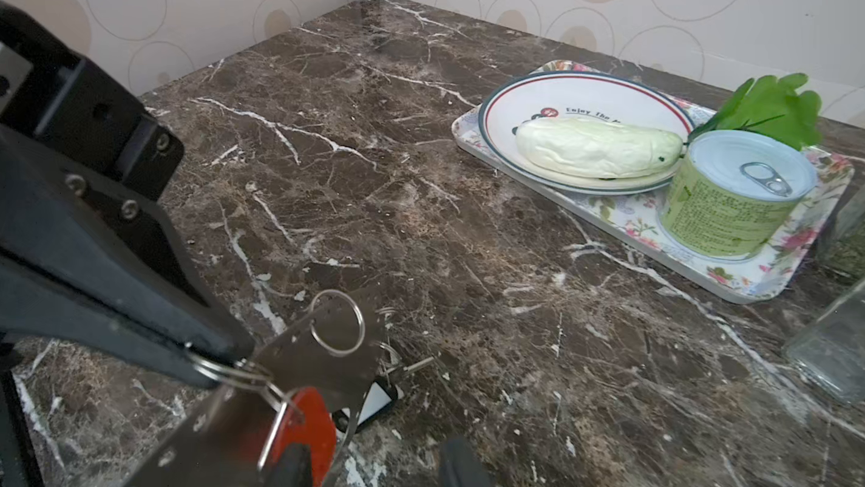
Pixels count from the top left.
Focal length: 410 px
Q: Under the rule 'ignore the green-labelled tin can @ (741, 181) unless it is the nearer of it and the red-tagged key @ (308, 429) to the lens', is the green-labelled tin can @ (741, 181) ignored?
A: yes
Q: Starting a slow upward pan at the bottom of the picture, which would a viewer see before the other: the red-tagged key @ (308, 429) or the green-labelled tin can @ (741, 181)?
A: the red-tagged key
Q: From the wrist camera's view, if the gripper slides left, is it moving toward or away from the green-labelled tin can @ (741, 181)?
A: away from
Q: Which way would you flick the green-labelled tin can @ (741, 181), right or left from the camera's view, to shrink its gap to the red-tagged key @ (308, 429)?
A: left
